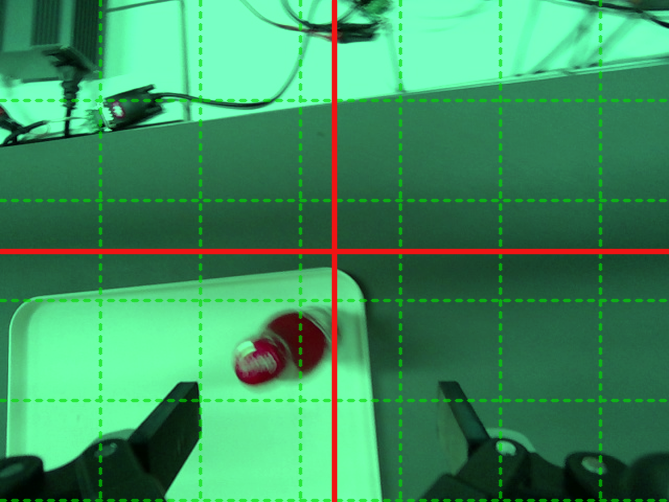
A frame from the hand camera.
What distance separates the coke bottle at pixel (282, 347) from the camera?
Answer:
About 270mm.
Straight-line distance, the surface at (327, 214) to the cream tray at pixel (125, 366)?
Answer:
About 268mm.
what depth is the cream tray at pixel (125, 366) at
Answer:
About 425mm.
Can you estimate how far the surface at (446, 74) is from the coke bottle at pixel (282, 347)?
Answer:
About 404mm.
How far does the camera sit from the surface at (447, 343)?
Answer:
About 397mm.
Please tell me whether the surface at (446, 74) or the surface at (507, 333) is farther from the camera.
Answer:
The surface at (446, 74).
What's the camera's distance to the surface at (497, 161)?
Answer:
About 415mm.
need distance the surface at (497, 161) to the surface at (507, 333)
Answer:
About 174mm.
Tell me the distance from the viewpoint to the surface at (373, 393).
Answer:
About 399mm.
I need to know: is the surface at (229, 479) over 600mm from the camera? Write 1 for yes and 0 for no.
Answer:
0
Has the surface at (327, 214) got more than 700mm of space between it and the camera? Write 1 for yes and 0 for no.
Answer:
0
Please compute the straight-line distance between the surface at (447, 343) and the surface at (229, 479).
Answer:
About 257mm.
